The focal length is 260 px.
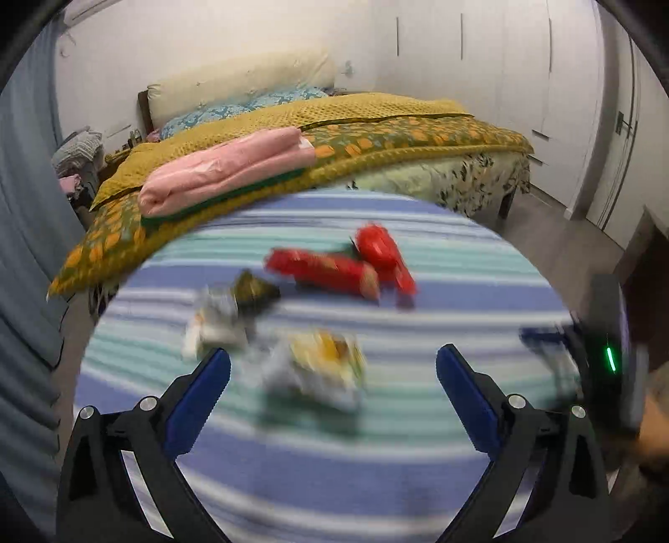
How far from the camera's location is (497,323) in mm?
245

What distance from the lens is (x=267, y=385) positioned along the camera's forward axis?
8.34 inches

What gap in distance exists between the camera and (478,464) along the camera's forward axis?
14.5 centimetres

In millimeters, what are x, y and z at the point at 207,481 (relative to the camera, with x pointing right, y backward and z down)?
(-105, -142, 168)

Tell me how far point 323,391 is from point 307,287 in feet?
0.482

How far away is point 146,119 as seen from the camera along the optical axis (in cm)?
136.7

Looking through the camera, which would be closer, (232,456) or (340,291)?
(232,456)

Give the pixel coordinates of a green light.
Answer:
(610, 355)

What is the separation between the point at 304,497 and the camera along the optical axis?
0.141 m

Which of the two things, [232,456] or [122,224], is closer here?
[232,456]

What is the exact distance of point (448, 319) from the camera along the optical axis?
0.255m

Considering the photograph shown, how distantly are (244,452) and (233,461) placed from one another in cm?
1.3

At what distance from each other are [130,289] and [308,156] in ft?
1.279

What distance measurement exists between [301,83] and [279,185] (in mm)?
2064

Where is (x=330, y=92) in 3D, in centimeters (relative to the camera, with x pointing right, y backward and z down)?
(-3.1, -196.0, -177.9)

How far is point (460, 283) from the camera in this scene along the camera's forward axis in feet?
0.954

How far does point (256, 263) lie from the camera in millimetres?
330

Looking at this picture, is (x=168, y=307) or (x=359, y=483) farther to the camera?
(x=168, y=307)
